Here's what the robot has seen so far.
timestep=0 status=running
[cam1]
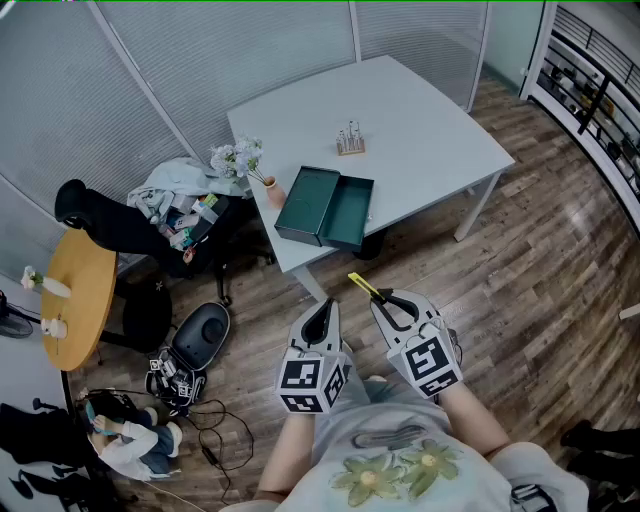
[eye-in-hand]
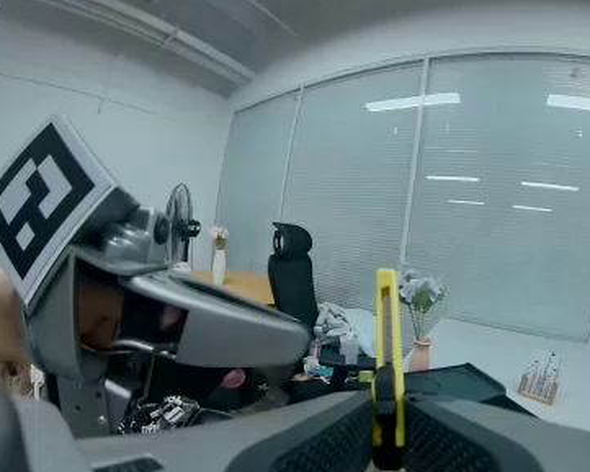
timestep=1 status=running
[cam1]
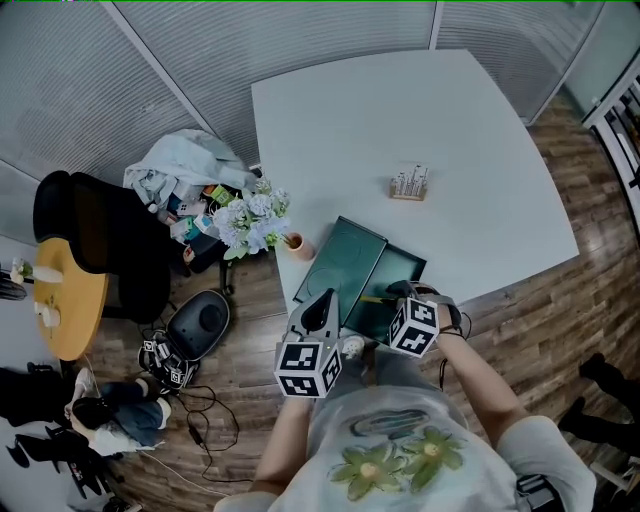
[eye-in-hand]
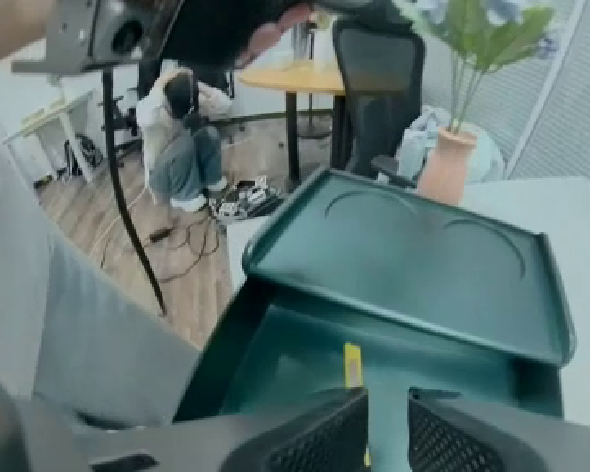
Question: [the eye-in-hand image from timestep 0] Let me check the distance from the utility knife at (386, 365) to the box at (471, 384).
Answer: approx. 0.51 metres

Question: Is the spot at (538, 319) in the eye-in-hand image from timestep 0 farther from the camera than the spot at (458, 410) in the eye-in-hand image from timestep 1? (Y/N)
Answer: Y

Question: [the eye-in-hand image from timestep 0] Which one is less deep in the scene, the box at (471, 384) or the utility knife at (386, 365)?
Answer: the utility knife

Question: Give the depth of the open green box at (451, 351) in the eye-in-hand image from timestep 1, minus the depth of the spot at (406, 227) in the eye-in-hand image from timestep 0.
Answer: -1.19 metres

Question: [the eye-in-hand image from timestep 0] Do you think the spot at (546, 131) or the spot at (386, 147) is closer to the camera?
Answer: the spot at (546, 131)

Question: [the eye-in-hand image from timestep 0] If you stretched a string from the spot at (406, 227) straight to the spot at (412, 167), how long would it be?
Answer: approx. 0.38 metres

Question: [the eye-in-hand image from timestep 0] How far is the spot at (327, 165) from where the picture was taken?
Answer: approx. 1.86 metres

